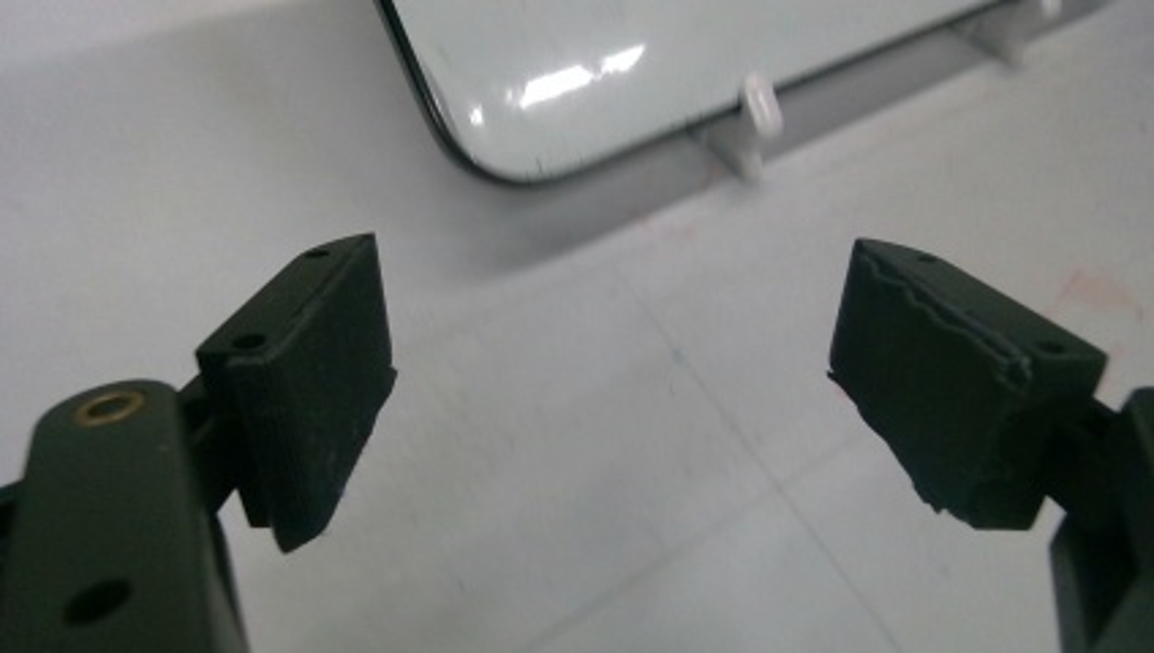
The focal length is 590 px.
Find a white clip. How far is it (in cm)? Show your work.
Location: (738, 137)
Endpoints: (724, 158), (777, 100)
Apparent size = √((777 − 724)² + (158 − 100)²) = 79 px
Real size ≈ 3.0 cm
Depth = focal length × real size ÷ apparent size = 590 × 3.0 ÷ 79 = 22.4 cm
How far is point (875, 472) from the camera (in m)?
0.17
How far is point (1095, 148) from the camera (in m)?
0.26
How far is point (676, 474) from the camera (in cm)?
17.2
